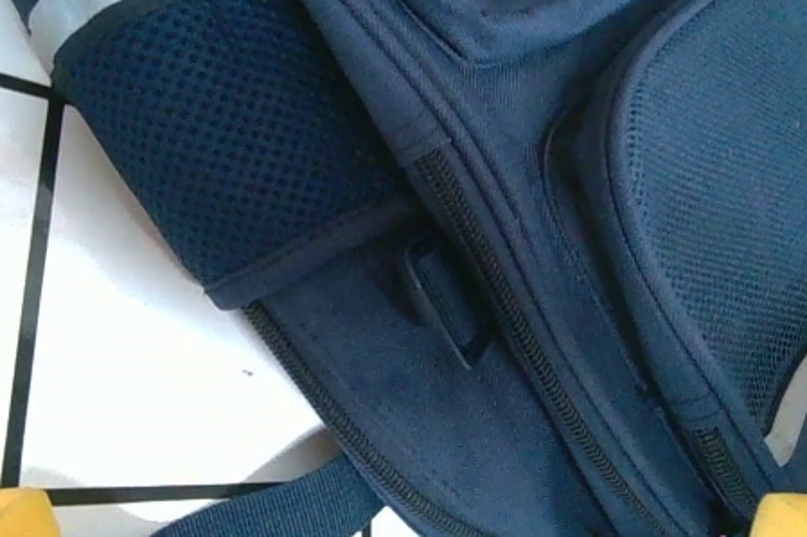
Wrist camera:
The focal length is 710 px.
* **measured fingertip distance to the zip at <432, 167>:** 0.090 m
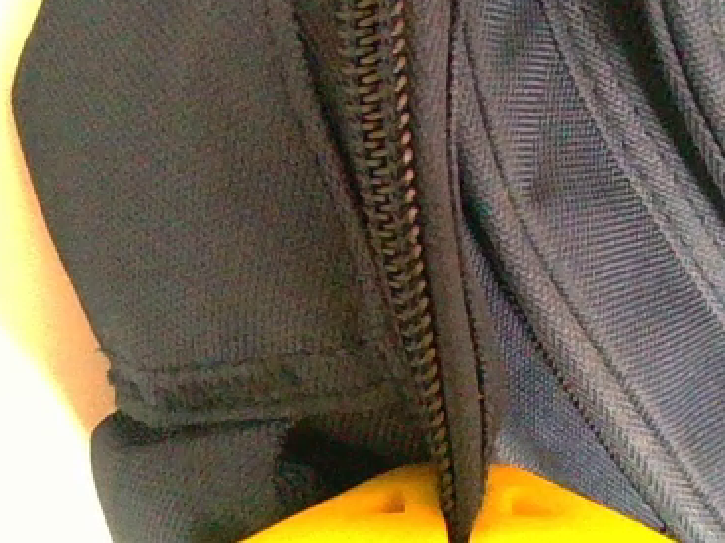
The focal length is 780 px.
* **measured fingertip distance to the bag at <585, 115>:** 0.052 m
